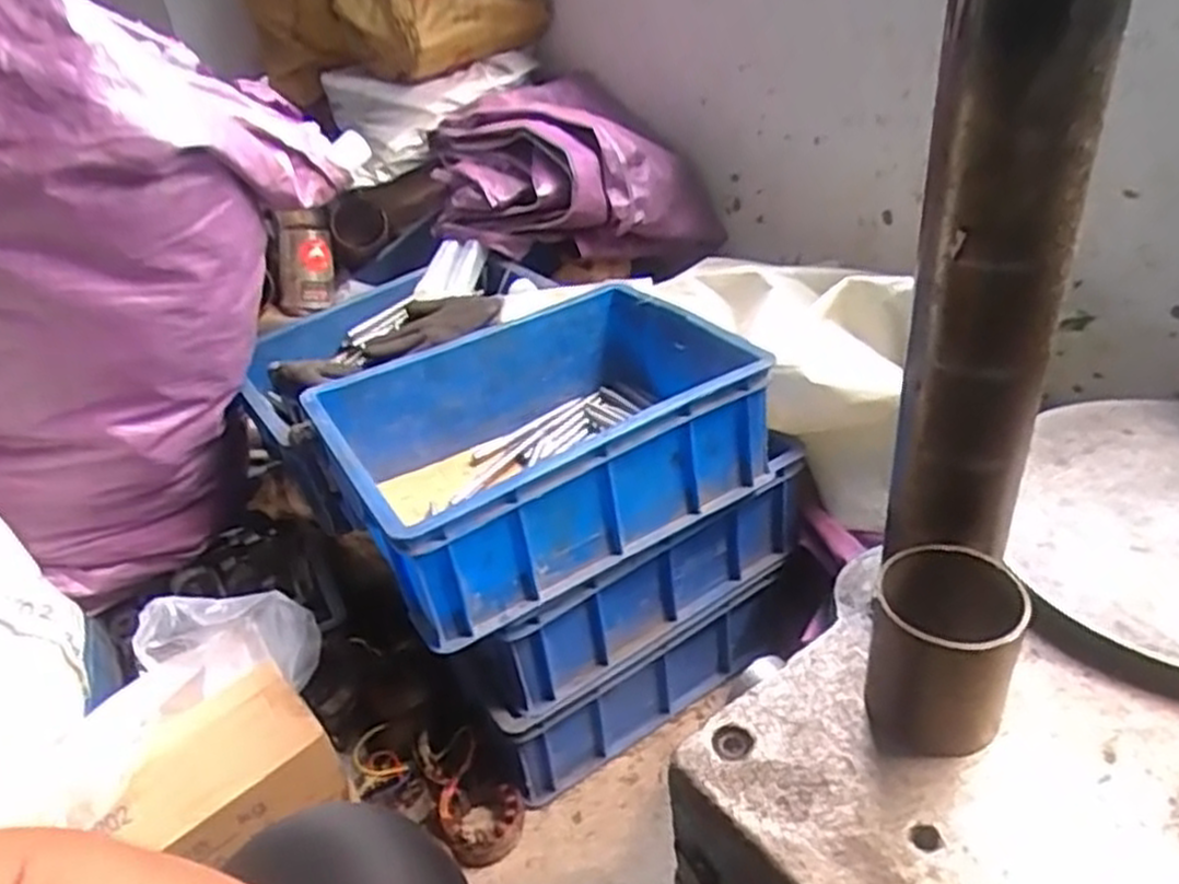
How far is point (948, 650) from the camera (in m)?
0.406
